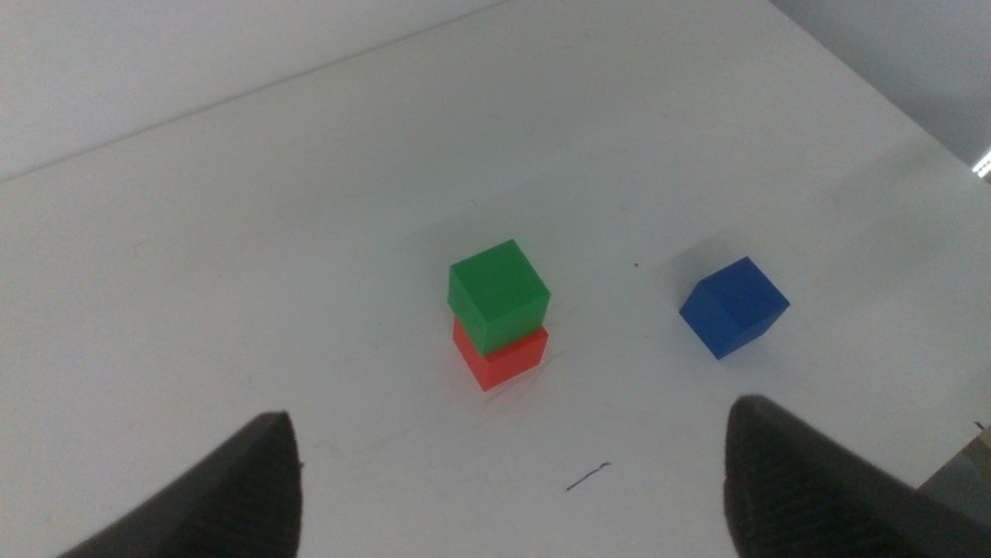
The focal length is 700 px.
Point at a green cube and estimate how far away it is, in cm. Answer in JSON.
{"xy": [497, 292], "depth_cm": 44.7}
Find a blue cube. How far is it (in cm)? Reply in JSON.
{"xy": [734, 304], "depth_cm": 52.1}
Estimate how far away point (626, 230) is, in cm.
61.9
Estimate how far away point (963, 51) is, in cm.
76.5
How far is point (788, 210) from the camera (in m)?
0.640
